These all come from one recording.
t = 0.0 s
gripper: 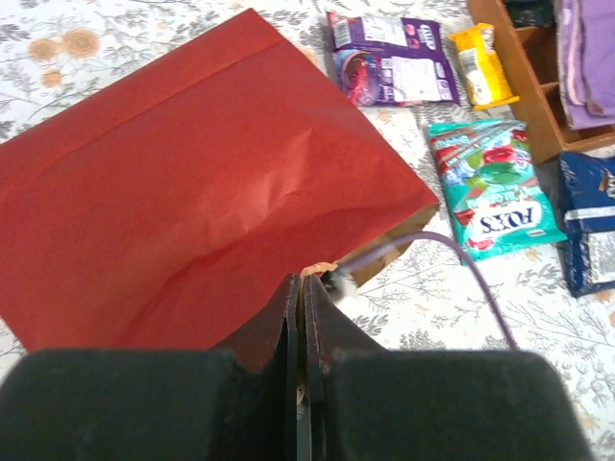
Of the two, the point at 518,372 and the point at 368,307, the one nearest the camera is the point at 518,372.
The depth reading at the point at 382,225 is 0.239 meters.
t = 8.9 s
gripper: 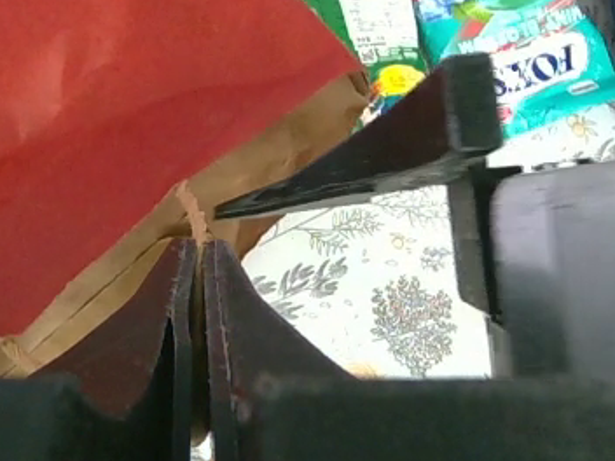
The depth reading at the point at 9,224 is 0.226 meters.
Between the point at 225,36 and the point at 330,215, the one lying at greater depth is the point at 330,215.
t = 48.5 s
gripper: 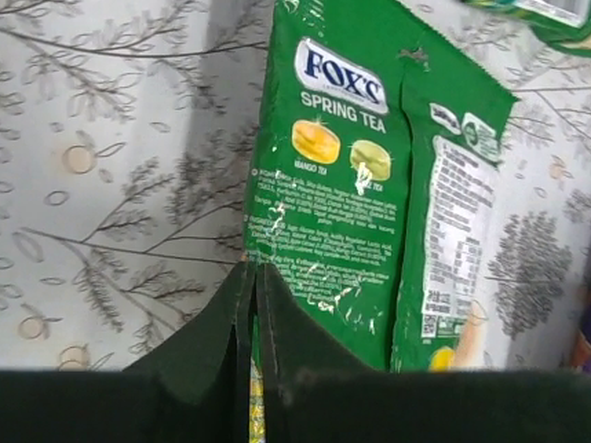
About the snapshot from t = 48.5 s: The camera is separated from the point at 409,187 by 0.181 meters.
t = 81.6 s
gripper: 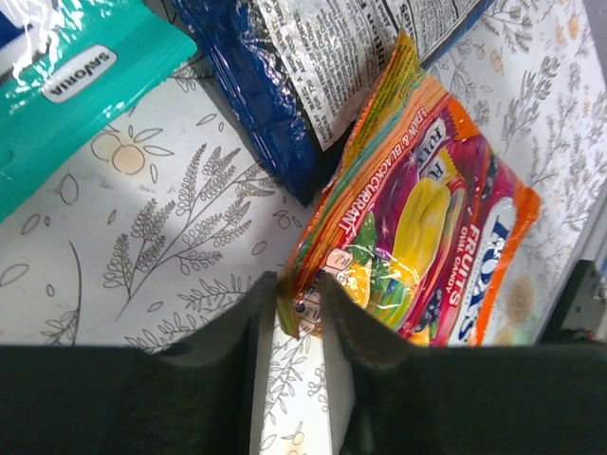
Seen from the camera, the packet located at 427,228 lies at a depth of 0.172 meters.
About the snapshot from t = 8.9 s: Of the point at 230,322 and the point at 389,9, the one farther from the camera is the point at 389,9.
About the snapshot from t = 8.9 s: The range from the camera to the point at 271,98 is 0.252 meters.
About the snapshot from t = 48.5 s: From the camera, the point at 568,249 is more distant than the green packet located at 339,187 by 0.120 meters.
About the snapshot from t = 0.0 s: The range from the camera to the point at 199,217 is 0.248 meters.
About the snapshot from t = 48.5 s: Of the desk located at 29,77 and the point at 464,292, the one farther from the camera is the point at 464,292.
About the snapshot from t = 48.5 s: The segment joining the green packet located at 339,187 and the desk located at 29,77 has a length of 0.097 meters.
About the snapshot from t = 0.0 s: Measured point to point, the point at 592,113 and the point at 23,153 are 0.604 meters apart.
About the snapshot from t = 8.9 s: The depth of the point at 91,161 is 0.238 meters.
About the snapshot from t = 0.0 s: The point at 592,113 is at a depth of 0.464 meters.
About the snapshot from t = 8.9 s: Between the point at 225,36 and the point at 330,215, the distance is 0.207 meters.
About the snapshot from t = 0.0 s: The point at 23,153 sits 0.268 meters from the camera.
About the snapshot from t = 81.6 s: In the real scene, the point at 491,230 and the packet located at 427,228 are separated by 0.064 meters, point to point.
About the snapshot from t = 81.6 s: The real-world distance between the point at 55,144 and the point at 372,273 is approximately 0.120 meters.
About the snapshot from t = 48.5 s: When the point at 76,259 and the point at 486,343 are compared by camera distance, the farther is the point at 486,343.
